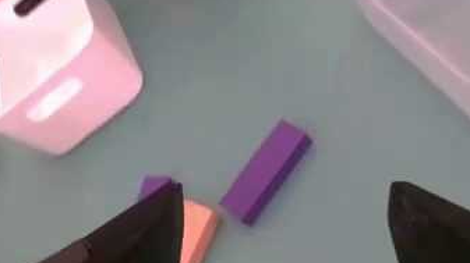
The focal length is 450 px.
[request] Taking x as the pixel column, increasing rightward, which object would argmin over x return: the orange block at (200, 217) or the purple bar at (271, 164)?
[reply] the orange block
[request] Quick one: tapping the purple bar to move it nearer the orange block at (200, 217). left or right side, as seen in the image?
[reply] right
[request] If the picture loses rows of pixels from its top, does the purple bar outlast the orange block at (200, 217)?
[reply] no
